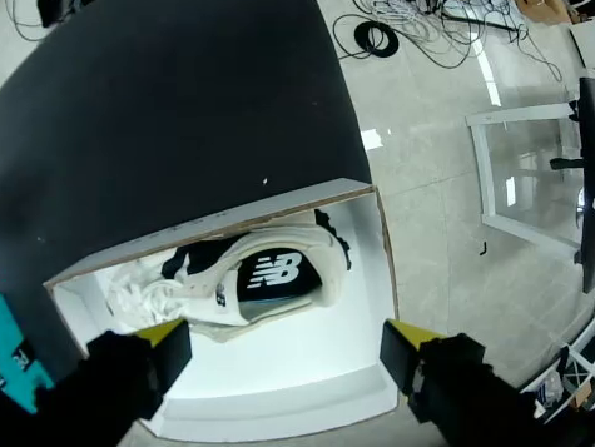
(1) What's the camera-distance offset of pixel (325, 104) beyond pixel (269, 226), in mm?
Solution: approximately 71 mm
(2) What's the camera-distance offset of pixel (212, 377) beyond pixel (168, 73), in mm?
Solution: approximately 90 mm
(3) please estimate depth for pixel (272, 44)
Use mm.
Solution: approximately 260 mm
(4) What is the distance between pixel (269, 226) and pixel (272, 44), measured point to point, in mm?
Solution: approximately 220 mm
